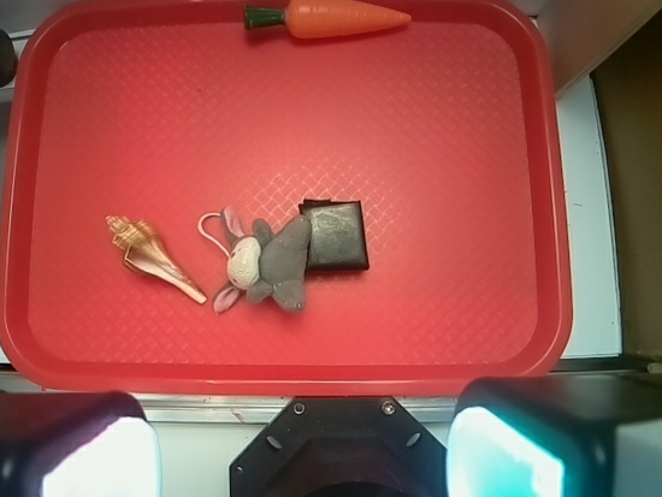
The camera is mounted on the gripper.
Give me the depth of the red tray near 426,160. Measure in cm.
Somewhere near 30.0 cm.
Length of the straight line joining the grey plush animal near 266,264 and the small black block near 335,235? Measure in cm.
My estimate is 5.3 cm.
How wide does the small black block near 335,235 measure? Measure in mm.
Just about 38 mm.
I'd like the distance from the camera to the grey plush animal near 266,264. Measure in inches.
Depth: 10.0 in.
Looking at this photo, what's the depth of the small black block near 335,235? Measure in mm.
I'd estimate 270 mm.
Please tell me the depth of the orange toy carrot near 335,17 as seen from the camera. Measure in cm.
29.9 cm.
